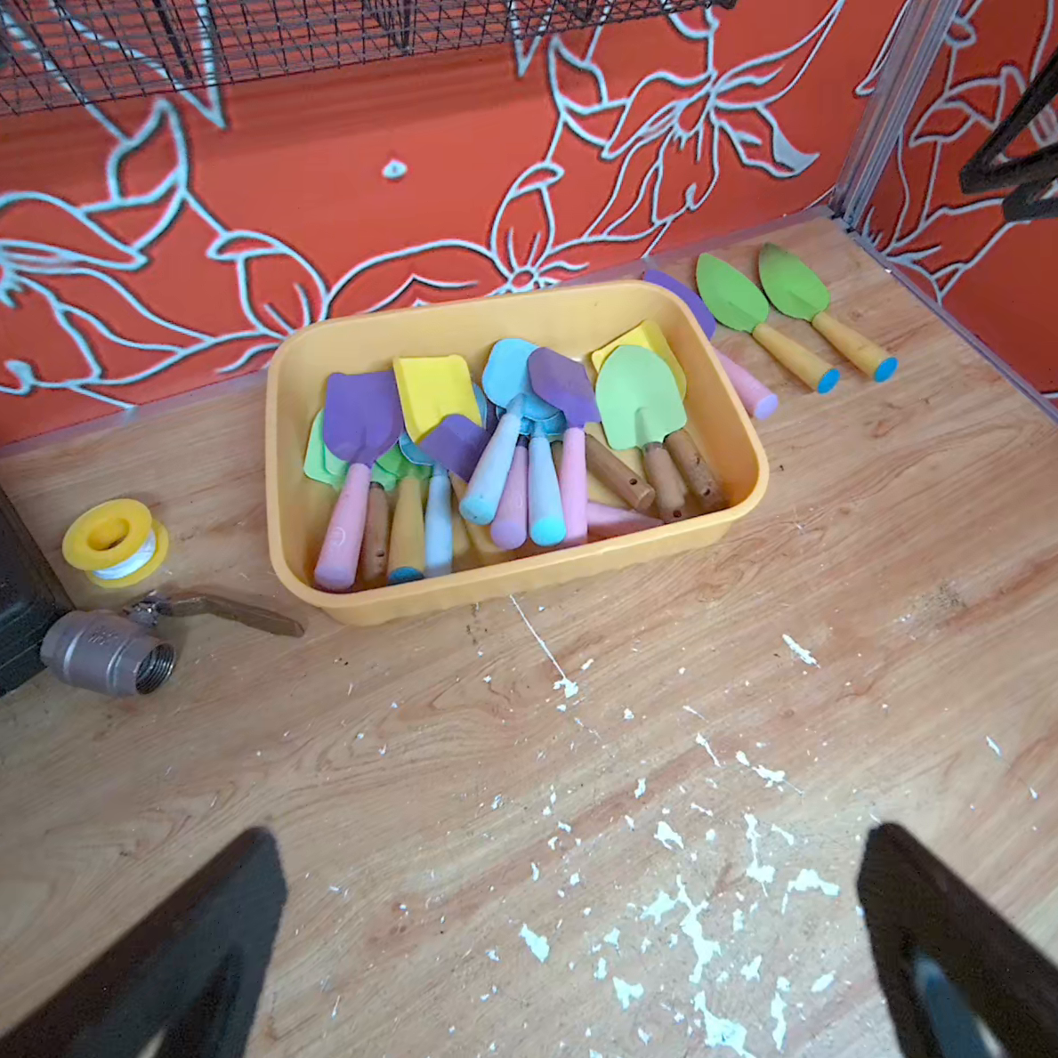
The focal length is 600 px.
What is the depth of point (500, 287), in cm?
64.9
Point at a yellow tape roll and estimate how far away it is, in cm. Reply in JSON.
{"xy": [115, 539], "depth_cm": 44.3}
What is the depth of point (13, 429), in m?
0.507
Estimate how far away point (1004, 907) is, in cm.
36.6
